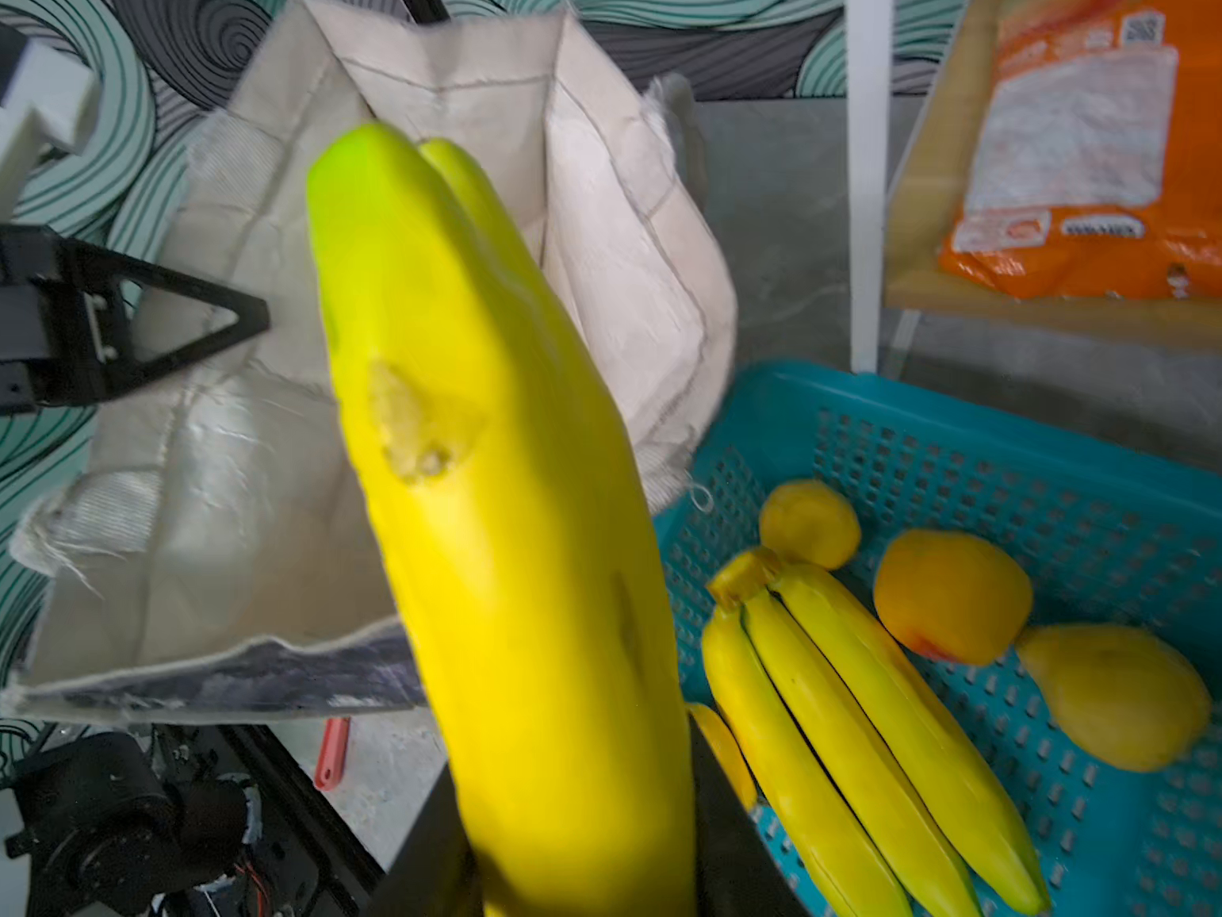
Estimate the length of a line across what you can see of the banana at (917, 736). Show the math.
Physical size ≈ 3.3 cm
Edge pixels: (893, 754), (950, 713)
Size in pixels = √((950 − 893)² + (754 − 713)²) = 70 px
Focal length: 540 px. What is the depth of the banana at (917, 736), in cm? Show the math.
Depth = focal length × physical size ÷ size in pixels = 540 × 3.3 ÷ 70 = 25.5 cm
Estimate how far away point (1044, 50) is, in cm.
21.3
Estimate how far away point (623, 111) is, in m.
0.267
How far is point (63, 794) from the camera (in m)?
0.313
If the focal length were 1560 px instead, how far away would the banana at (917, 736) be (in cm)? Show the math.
Depth = focal length × physical size ÷ size in pixels = 1560 × 3.3 ÷ 70 = 73.5 cm
